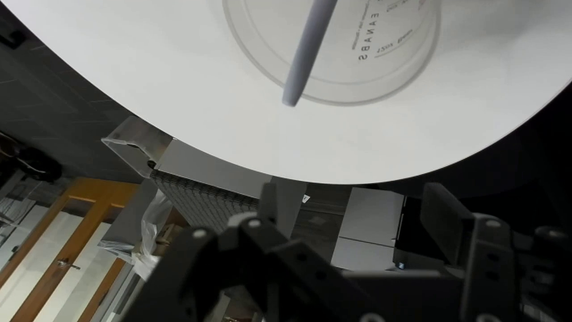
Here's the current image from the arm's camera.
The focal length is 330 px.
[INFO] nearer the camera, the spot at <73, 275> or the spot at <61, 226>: the spot at <73, 275>
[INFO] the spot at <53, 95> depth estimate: 2.58 meters
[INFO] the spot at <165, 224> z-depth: 2.48 meters
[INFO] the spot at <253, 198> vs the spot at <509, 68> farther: the spot at <253, 198>
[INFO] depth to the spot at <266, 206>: 0.14 meters
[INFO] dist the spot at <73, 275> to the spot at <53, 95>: 2.47 meters
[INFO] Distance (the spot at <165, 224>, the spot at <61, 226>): 3.23 meters
